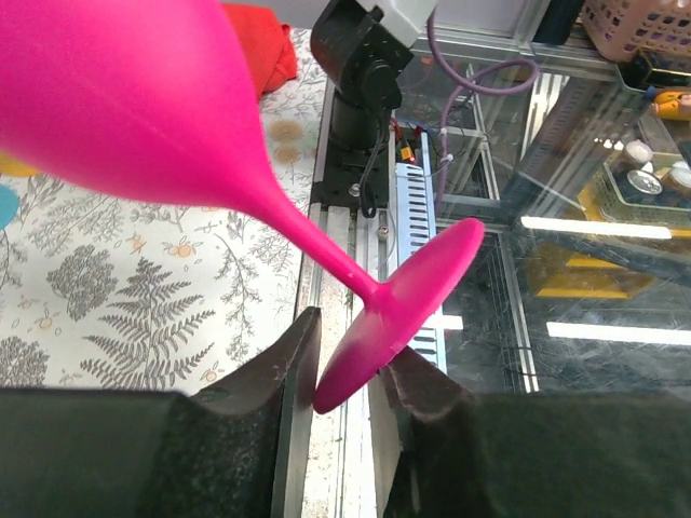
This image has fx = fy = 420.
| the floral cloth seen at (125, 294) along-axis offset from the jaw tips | 0.129 metres. |
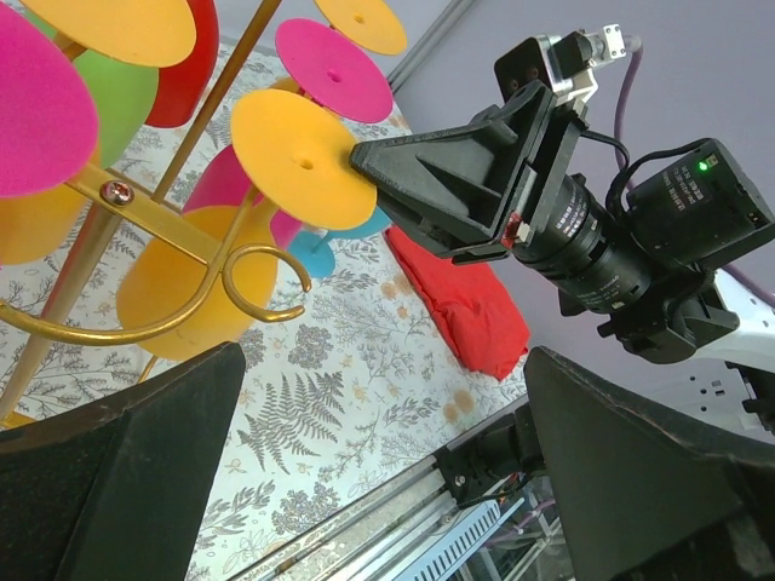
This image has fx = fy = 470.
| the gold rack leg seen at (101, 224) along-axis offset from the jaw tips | 0.044 metres. |
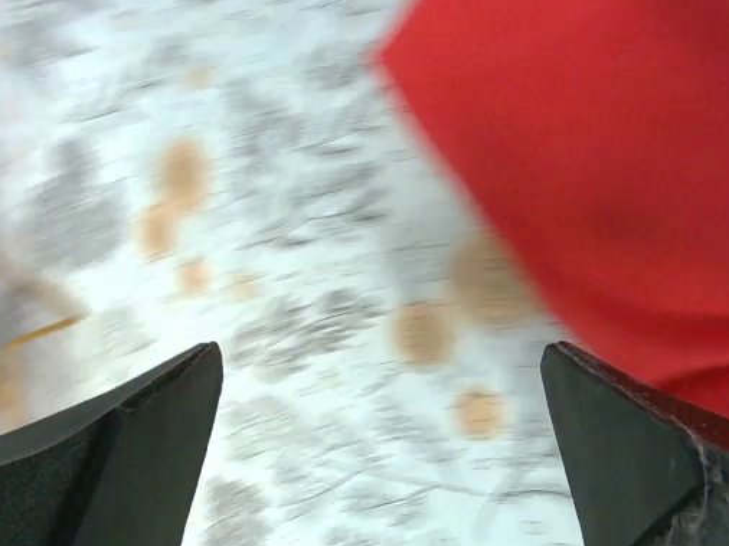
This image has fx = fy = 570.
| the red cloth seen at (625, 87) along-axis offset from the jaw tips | 0.060 metres. |
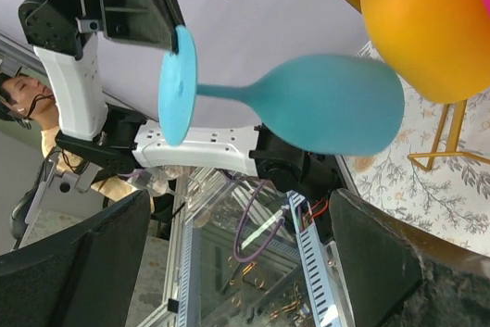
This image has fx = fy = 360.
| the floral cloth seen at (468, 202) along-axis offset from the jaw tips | 0.128 metres. |
